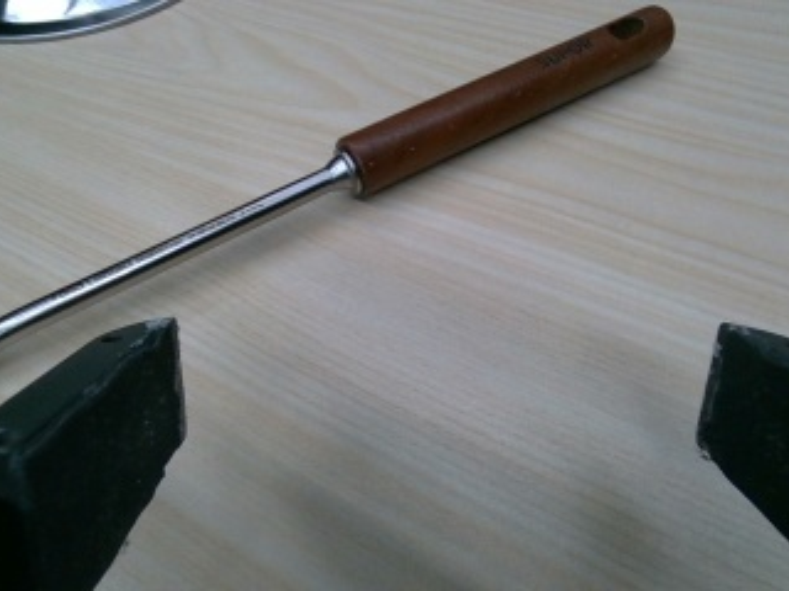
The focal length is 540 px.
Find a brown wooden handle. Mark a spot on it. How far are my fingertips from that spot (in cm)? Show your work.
Where the fingertips would meet: at (428, 326), depth: about 11.2 cm
Brown wooden handle: at (403, 144), depth: about 15.1 cm
Ahead = object depth - fingertip depth = 15.1 - 11.2 = 3.9 cm
Right of the fingertips: about -0.4 cm
Down from the fingertips: about -4.9 cm
Straight-line distance = sqrt(ahead^2 + right^2 + down^2) = sqrt(3.9^2 + (-0.4)^2 + (-4.9)^2) = 6.3 cm
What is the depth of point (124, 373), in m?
0.07
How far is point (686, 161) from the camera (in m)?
0.16
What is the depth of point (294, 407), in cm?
12.4
